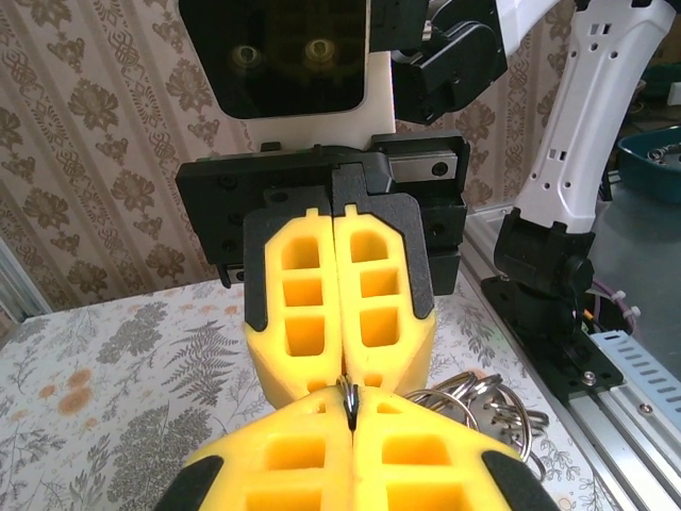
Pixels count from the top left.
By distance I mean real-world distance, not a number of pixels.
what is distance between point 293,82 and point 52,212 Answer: 0.710 m
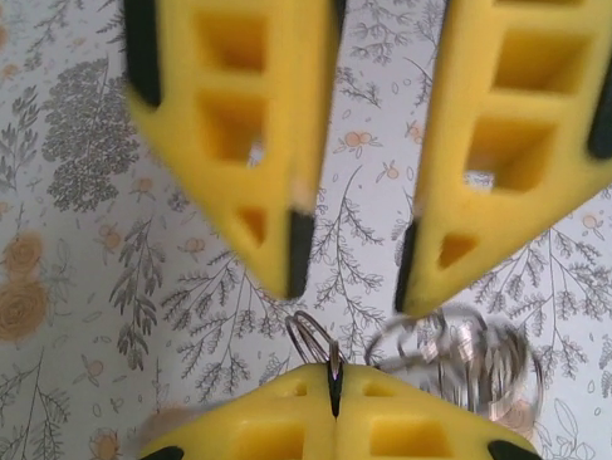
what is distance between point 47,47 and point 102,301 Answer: 0.266 m
